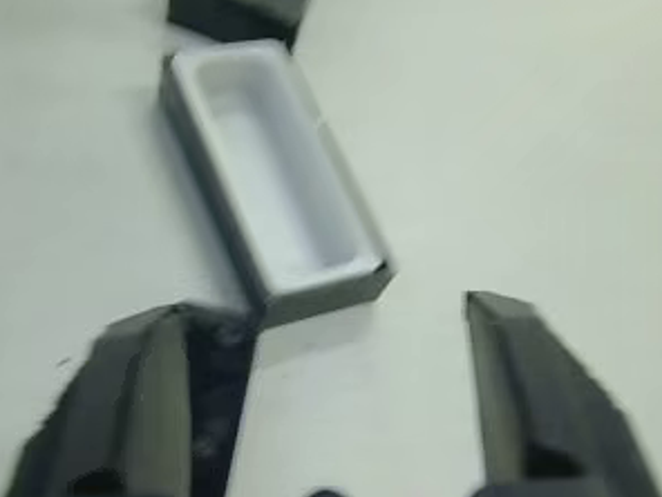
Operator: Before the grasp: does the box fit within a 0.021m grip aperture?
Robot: no
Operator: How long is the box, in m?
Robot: 0.11
